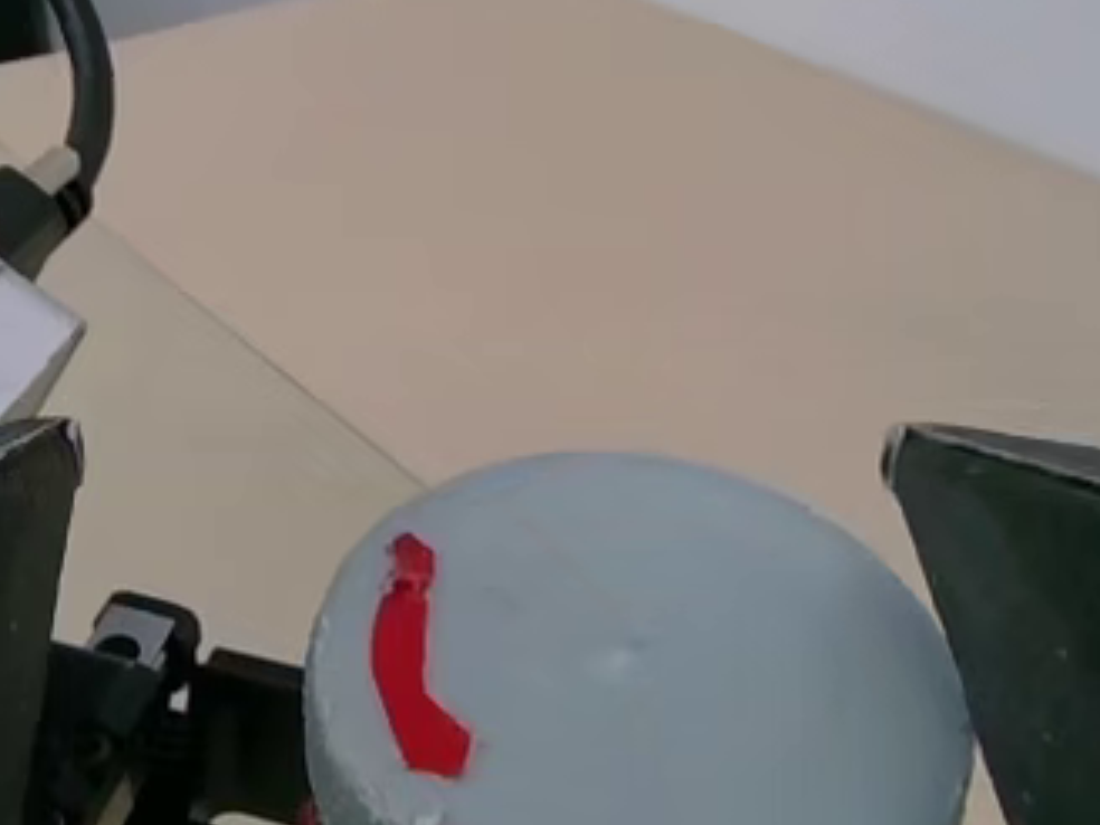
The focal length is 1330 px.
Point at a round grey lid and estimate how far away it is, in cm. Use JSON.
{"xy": [699, 823], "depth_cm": 8.2}
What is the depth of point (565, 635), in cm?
9.1
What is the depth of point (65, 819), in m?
0.14
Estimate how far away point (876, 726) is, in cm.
8.8
